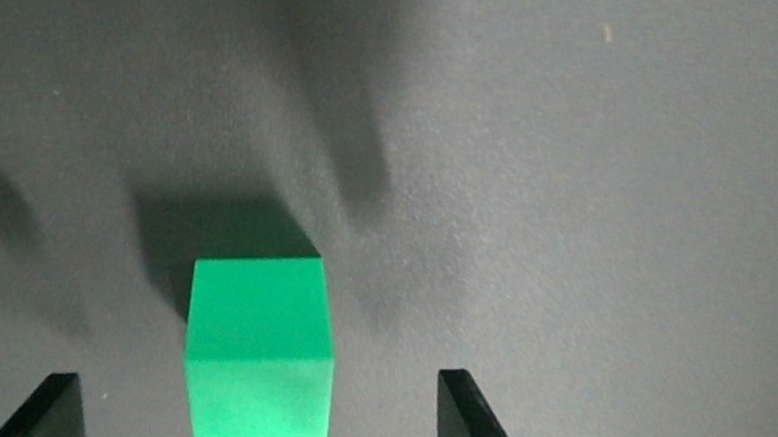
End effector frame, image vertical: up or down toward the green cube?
up
